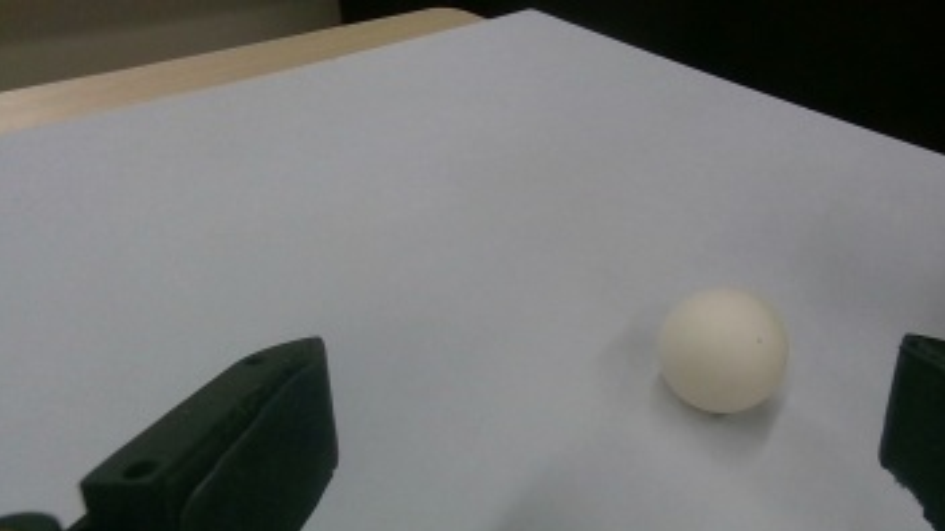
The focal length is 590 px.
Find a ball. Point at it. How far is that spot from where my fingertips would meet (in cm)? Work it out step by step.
Where the fingertips would meet: at (597, 360), depth ~ 11.4 cm
Ball: at (723, 352), depth ~ 17.0 cm
Forward = object depth - fingertip depth = 17.0 - 11.4 = 5.6 cm
Right of the fingertips ~ 4.2 cm
Down from the fingertips ~ 0.1 cm
Total distance = sqrt(forward**2 + right**2 + down**2) = sqrt(5.6**2 + 4.2**2 + 0.1**2) = 7.0 cm
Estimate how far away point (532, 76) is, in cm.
38.5
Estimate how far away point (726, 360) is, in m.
0.17
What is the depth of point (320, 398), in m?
0.08
